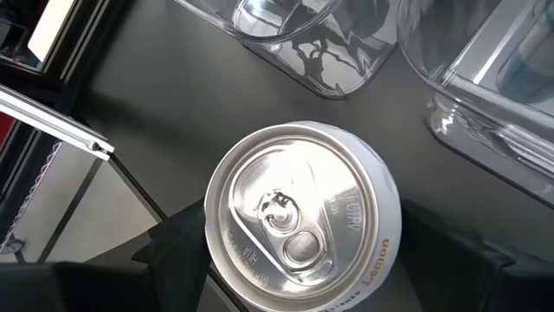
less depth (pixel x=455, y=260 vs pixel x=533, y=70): Pixel x=455, y=260.
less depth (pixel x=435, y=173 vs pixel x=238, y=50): Pixel x=435, y=173.
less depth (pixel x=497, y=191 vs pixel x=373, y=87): Pixel x=497, y=191.
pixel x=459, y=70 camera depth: 17.5 cm.
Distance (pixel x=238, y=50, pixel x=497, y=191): 21.7 cm.
